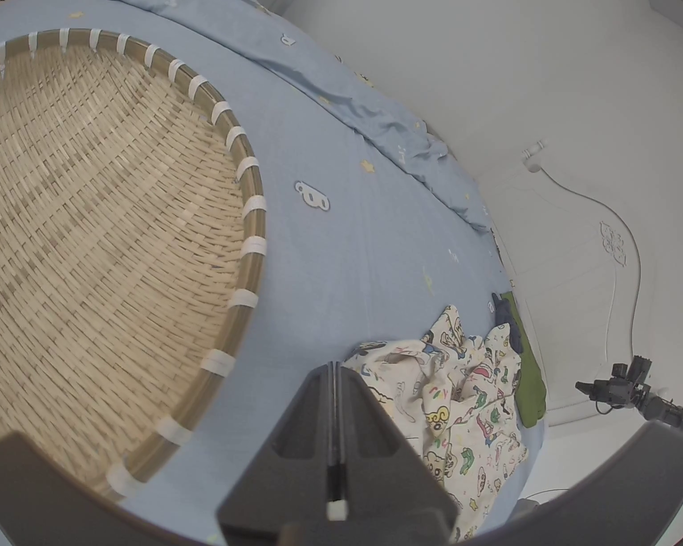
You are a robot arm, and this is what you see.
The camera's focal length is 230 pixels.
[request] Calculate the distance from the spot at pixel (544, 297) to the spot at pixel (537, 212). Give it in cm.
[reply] 44.9 centimetres.
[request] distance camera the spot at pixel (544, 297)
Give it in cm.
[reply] 88.3 centimetres.
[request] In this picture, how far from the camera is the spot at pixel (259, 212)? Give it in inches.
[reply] 4.4 inches.
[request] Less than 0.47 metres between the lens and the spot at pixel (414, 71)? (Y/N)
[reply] N.
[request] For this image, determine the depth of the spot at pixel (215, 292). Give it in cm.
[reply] 12.2 centimetres.
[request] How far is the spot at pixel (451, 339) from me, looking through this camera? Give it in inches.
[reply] 14.3 inches.
